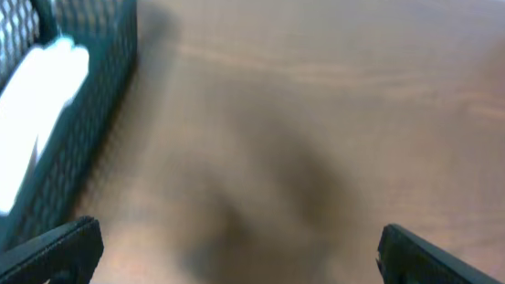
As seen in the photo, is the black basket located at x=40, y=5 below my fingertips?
no
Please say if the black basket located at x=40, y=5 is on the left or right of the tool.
left
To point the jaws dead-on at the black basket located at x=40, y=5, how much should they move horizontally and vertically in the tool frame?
207 mm left / 68 mm up
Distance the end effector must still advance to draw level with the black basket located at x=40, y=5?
261 mm
